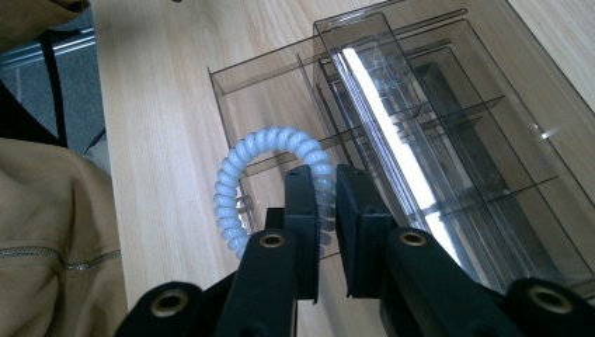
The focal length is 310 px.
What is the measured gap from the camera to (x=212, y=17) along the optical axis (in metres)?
0.358

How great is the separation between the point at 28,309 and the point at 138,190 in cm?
11.8

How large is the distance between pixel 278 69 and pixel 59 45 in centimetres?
136.4

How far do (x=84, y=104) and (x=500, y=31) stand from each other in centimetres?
127.6

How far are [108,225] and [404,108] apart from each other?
11.97 inches

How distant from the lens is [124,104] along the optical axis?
327 mm

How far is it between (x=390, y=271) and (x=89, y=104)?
1.315m

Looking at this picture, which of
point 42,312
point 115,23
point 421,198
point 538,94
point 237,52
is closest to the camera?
point 421,198

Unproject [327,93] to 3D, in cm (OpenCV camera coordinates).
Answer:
(2.5, -6.2, 25.3)

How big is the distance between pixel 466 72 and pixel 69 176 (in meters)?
0.420

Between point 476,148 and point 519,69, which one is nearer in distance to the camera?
point 519,69

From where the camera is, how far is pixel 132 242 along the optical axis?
28.0cm

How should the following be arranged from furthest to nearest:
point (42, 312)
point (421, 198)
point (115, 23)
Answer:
point (115, 23) → point (42, 312) → point (421, 198)

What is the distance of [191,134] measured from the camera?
0.311 metres

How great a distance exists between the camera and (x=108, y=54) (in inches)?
13.76

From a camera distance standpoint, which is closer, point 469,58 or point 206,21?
point 469,58

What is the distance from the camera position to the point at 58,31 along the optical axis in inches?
46.95

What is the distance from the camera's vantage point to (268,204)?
0.282 metres

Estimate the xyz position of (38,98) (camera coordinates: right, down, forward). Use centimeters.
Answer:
(-96.8, -25.9, 113.5)

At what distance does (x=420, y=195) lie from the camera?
0.179 metres

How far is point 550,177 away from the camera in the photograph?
0.223m

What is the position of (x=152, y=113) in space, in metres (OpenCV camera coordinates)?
(-0.153, -0.058, 0.321)

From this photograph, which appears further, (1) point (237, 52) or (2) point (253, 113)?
(1) point (237, 52)
